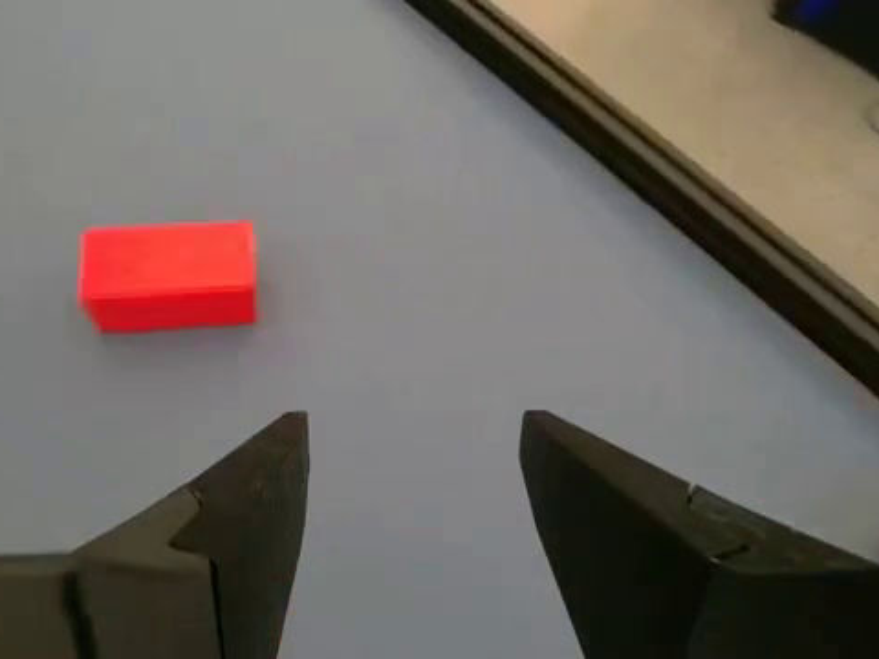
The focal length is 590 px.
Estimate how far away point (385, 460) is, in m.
0.221
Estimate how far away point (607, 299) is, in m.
0.264
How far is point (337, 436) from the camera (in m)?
0.223
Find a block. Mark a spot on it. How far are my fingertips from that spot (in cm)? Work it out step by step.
Where the fingertips would meet: at (414, 432), depth ≈ 10.9 cm
Block: at (167, 275), depth ≈ 21.0 cm
Ahead = object depth − fingertip depth = 21.0 − 10.9 = 10.1 cm
Right of the fingertips ≈ -7.7 cm
Down from the fingertips ≈ -3.8 cm
Distance = √(ahead² + right² + down²) = √(10.1² + (-7.7)² + (-3.8)²) = 13.3 cm
